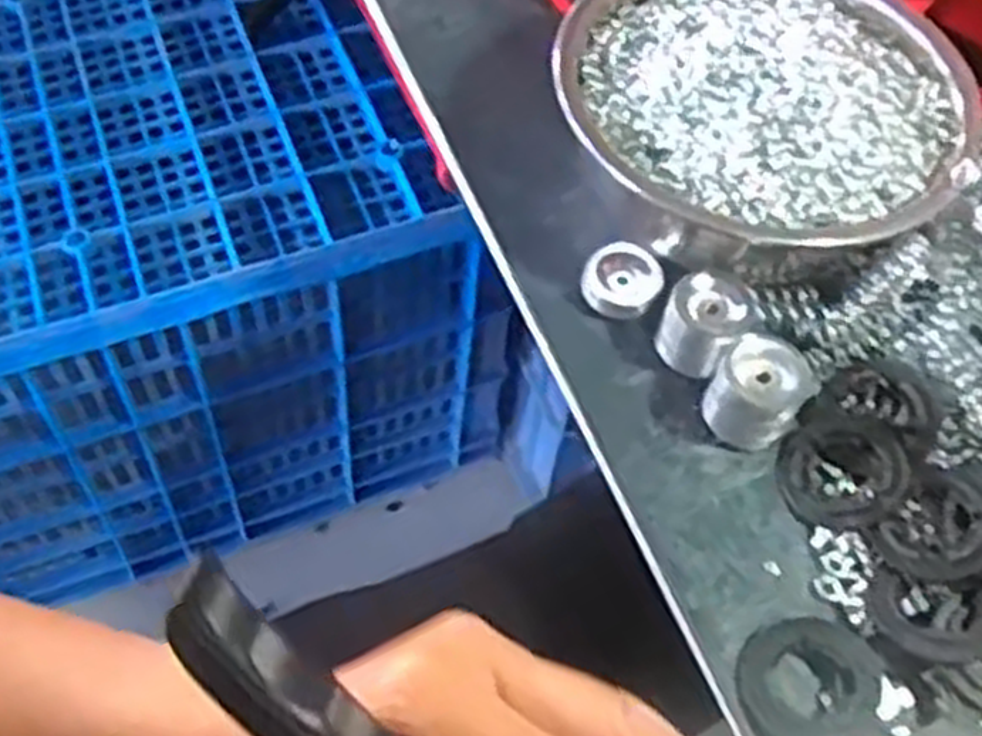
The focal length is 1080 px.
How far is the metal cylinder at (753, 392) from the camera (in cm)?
45.2
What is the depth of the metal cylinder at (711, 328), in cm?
47.1
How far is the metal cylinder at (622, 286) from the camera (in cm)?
50.2
